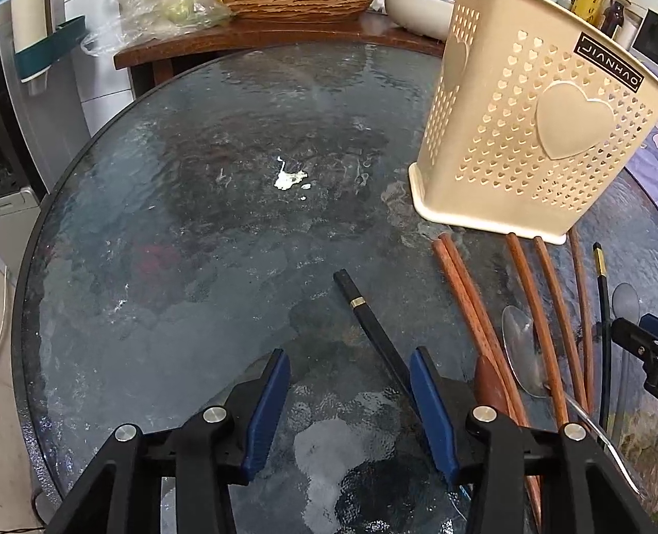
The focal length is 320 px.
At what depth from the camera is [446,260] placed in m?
0.17

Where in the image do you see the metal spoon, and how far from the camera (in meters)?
(522,344), 0.140 meters

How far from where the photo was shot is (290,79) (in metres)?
0.33

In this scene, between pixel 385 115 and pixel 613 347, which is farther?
pixel 385 115

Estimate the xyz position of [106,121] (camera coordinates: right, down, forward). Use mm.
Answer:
(-593, -382, 613)

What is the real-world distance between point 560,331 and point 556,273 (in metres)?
0.05

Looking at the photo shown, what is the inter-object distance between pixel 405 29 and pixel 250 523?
2.806 ft

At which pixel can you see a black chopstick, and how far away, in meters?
(373, 328), 0.150 meters

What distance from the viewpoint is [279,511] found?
101 millimetres

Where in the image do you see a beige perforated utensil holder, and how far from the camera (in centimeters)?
(528, 122), 12.8 centimeters

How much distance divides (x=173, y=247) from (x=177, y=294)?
0.03 meters

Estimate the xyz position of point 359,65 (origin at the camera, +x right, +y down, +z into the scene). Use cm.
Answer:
(3.8, -28.6, 38.1)

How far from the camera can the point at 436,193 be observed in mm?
185

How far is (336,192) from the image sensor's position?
210 mm

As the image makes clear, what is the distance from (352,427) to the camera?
0.12 m

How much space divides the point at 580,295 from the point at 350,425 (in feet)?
0.59

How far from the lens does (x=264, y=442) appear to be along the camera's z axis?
0.08m

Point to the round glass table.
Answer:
(197, 235)

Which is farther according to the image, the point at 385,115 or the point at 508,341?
the point at 385,115

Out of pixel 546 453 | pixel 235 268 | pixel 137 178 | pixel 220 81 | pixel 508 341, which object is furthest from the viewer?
pixel 220 81

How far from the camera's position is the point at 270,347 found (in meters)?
0.14
